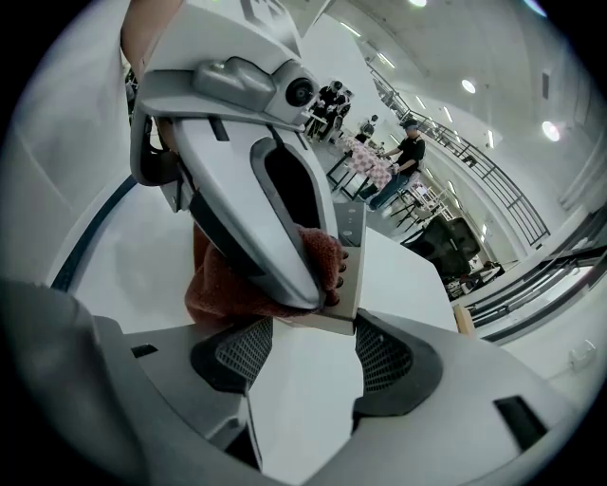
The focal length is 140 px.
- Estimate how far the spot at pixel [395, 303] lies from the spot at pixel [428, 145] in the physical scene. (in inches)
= 239.6
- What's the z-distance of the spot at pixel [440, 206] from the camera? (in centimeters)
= 357.7
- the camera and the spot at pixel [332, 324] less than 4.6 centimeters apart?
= nope
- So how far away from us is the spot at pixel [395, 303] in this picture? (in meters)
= 0.301
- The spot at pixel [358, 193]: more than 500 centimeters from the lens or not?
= nope
